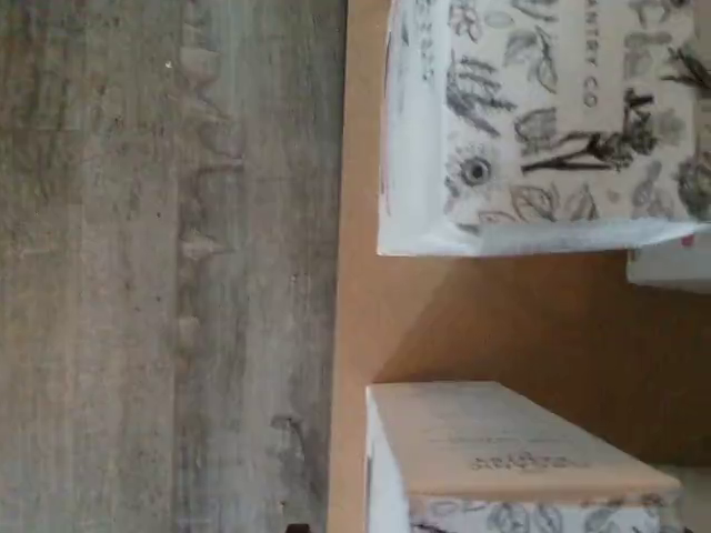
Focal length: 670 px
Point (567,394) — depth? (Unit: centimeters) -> 33.5 cm
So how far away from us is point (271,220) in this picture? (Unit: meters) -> 0.401 m
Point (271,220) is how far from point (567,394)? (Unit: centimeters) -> 19.4 cm
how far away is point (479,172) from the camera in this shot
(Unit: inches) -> 5.9 in
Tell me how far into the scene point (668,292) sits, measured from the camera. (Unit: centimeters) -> 33.6 cm
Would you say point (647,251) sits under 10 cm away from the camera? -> no
